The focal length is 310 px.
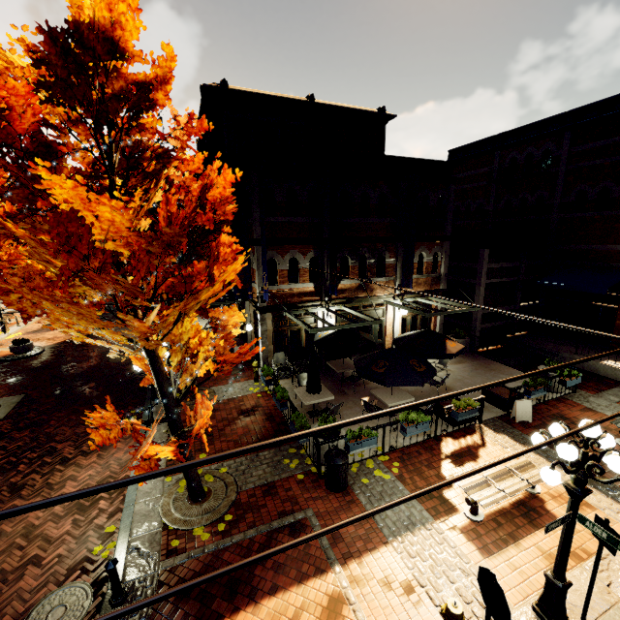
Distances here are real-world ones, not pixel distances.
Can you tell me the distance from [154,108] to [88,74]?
3.92ft

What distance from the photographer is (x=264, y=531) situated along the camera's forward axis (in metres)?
6.86

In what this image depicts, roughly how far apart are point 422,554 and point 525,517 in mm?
2790

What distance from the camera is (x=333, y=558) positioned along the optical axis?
20.5 ft

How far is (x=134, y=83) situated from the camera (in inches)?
225

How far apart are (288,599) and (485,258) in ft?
53.4

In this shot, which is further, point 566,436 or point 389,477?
point 389,477

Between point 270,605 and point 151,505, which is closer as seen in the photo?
point 270,605

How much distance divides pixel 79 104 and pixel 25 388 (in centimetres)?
1442

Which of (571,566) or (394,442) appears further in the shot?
(394,442)

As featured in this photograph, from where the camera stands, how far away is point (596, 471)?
14.4 ft

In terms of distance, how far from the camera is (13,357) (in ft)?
56.8

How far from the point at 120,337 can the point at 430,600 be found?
7259mm

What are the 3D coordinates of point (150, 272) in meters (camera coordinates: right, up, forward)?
(-2.95, 0.69, 5.74)

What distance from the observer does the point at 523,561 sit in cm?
618

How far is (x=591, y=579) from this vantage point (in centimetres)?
501

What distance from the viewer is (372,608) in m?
5.42

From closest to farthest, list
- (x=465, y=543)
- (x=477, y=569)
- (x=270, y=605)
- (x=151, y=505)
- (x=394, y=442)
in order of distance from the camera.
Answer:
1. (x=270, y=605)
2. (x=477, y=569)
3. (x=465, y=543)
4. (x=151, y=505)
5. (x=394, y=442)

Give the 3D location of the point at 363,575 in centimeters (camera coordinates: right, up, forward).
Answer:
(103, -511, 596)

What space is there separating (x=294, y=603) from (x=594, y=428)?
567cm

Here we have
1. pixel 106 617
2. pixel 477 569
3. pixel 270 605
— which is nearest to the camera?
pixel 106 617

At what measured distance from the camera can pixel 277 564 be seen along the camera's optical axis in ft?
20.3

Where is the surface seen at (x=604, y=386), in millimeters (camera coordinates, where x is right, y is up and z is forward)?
(12571, -3241, 13211)
